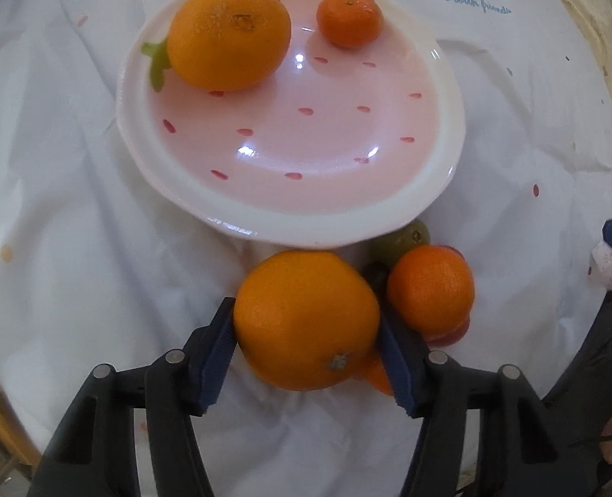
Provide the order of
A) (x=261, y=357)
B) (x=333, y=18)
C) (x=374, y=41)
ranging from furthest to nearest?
(x=374, y=41)
(x=333, y=18)
(x=261, y=357)

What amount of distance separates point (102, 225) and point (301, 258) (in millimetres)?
98

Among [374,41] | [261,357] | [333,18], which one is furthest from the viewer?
[374,41]

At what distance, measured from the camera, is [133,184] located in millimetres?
106

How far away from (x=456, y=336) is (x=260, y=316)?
0.370ft

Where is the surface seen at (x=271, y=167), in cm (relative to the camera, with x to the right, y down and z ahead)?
(-1.7, -4.2, 13.1)

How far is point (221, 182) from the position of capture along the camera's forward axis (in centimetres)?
11.6

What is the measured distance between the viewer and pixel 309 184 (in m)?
0.134

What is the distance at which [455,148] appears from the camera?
12.9 cm

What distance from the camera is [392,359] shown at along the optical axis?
0.282 feet

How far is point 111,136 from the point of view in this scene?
0.102 metres

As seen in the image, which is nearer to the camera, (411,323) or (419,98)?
(411,323)

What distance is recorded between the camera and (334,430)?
0.432ft

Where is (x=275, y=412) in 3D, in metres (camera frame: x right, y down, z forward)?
(-0.017, 0.092, 0.128)

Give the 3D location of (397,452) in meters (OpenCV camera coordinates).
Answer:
(0.061, 0.138, 0.132)

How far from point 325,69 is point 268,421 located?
0.212 m

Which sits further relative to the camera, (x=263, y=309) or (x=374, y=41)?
(x=374, y=41)

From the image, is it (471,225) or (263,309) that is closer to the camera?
(263,309)

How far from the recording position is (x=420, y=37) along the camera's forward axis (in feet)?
0.423

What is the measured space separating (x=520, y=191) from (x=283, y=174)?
0.618 ft

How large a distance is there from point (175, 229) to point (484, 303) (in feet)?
0.647

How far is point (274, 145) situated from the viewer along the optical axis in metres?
0.133
